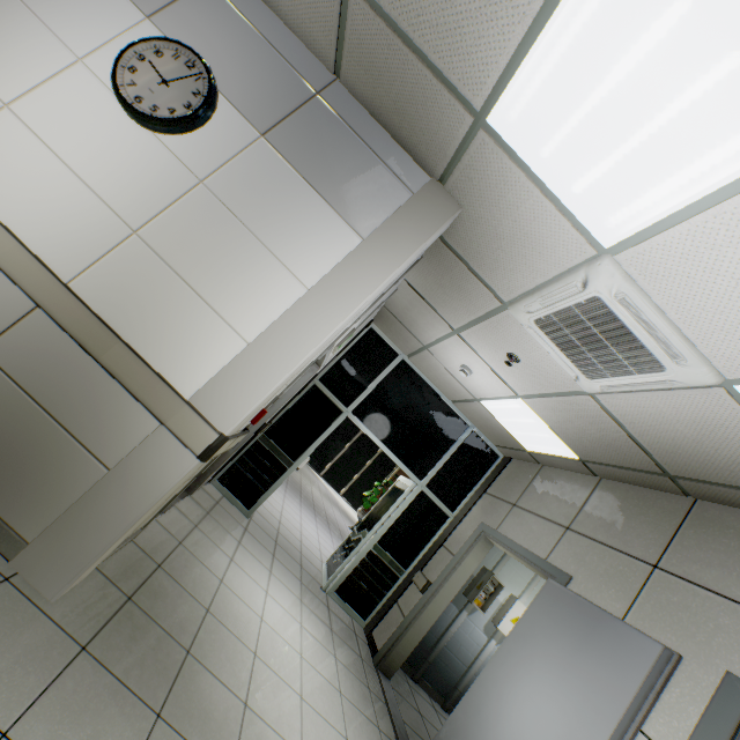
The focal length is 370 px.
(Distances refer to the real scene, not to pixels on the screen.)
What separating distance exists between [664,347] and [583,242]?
0.77 m

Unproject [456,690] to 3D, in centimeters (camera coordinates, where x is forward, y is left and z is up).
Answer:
(524, -122, -454)

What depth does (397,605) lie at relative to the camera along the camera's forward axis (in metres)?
5.12

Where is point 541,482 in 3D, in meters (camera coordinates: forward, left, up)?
(4.77, -2.21, -1.45)

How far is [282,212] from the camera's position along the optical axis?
2348 millimetres

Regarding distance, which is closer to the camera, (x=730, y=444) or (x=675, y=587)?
(x=730, y=444)

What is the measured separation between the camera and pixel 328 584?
523 centimetres

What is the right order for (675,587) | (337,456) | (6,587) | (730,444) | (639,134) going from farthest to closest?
(337,456)
(675,587)
(730,444)
(6,587)
(639,134)

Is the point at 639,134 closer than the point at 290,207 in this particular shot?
Yes

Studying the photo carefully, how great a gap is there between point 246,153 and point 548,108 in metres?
1.74

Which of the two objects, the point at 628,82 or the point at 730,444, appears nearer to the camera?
the point at 628,82

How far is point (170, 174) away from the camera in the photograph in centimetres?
225

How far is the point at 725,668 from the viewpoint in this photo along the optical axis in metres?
2.18

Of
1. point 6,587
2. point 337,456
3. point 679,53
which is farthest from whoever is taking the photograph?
point 337,456

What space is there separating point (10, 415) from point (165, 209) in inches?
55.2

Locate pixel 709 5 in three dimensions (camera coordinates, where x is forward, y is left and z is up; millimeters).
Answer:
(1147, -1052, 1131)

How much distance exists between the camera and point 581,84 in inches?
60.6

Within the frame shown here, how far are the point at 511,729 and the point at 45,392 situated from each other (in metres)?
3.69

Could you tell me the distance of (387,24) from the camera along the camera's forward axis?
197cm

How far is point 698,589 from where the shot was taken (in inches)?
102

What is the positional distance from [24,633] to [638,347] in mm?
3508

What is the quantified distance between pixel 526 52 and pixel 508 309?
168cm

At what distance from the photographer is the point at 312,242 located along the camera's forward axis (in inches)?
93.0
